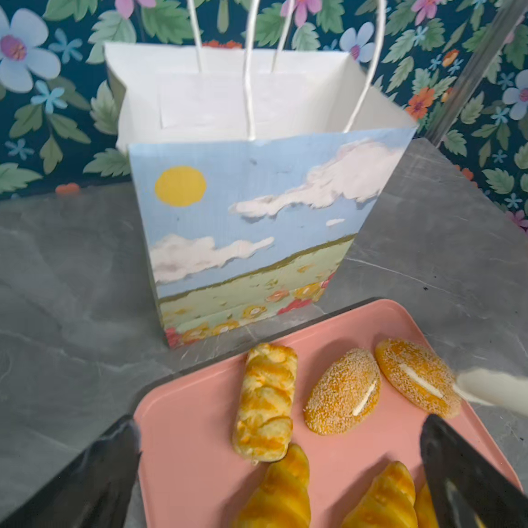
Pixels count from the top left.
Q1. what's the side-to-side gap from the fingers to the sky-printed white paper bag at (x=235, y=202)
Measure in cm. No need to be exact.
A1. left 3 centimetres

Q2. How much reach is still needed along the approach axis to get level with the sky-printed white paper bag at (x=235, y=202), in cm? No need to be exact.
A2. 15 centimetres

